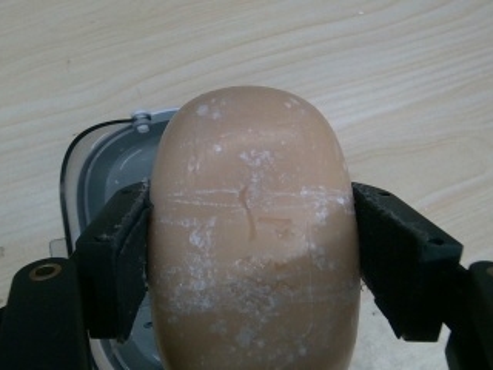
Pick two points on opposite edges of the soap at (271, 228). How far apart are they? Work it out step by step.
True span ≈ 5.2 cm
Edges: (150, 228), (355, 228)
Span in pixels = 355 - 150 = 205 px
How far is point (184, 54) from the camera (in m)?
0.225
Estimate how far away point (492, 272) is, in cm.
6.5
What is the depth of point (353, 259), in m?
0.083
